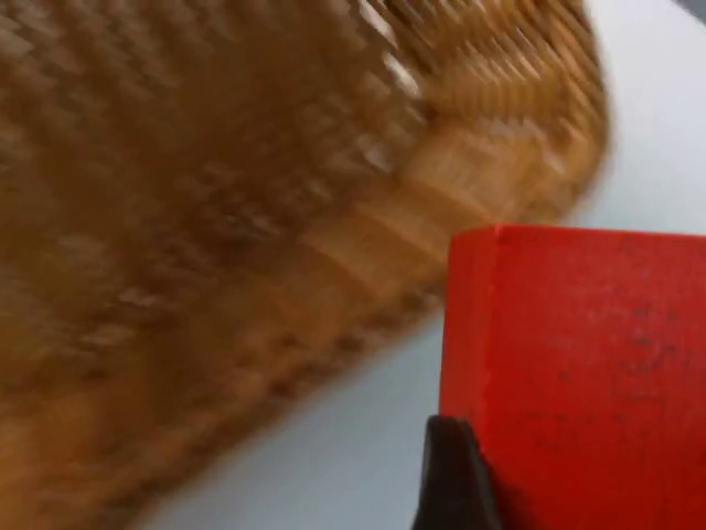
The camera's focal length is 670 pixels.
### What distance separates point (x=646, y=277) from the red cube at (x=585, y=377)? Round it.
0.02 m

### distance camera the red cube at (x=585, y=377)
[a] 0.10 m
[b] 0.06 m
[a] 0.10 m

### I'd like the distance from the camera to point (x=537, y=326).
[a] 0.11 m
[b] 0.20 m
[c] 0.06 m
[a] 0.11 m

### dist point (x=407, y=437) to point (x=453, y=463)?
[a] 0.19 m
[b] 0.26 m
[a] 0.19 m

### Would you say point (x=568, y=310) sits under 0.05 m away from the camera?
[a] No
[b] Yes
[a] No

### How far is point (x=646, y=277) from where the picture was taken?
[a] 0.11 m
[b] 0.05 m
[a] 0.11 m

